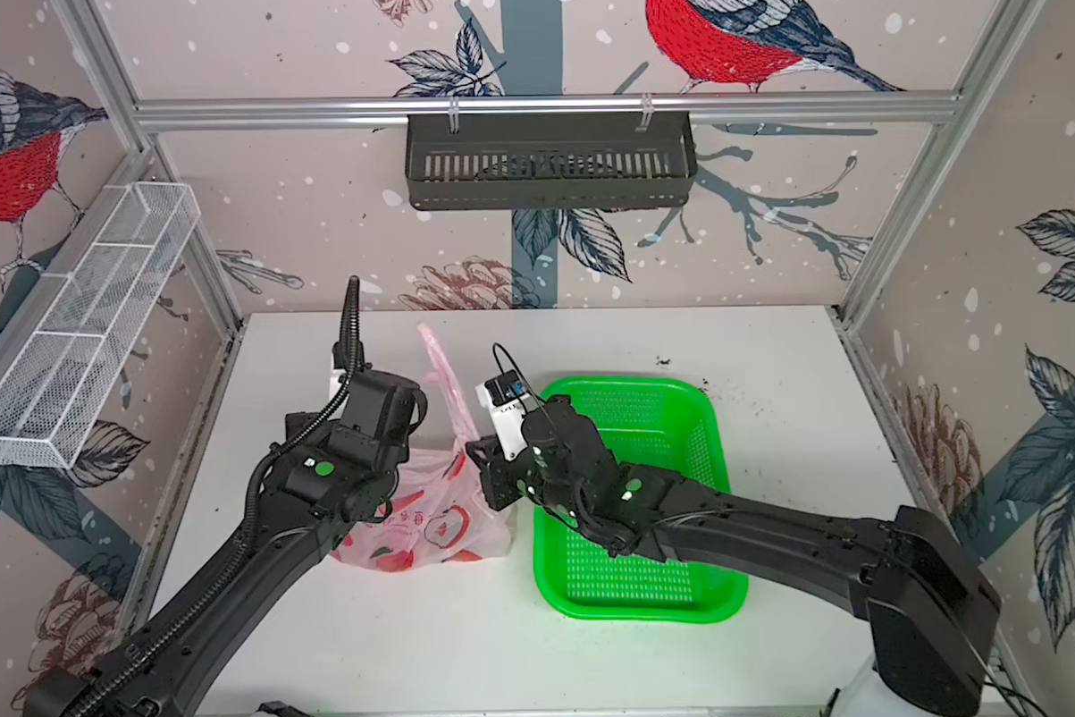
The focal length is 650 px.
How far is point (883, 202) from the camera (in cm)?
110.6
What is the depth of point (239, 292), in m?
1.252
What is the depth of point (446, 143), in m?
0.958
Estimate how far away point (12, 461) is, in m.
0.673
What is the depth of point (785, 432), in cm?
108.8
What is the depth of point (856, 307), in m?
1.252
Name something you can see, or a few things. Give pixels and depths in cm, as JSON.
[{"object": "white wire mesh shelf", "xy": [83, 321], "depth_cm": 81.0}]
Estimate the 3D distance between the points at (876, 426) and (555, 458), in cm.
73.8
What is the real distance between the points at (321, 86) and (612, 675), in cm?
91.4
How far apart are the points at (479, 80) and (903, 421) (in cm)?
91.2
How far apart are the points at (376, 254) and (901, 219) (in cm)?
92.0
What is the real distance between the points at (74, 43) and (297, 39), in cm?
28.6
